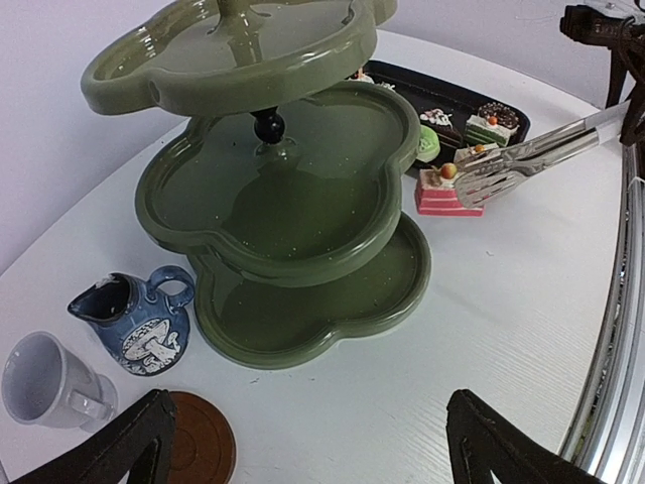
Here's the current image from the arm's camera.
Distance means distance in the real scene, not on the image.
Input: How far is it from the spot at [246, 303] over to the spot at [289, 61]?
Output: ~257 millimeters
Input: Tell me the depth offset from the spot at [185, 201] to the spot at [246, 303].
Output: ~77 millimeters
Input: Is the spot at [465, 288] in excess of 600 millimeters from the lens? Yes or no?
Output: no
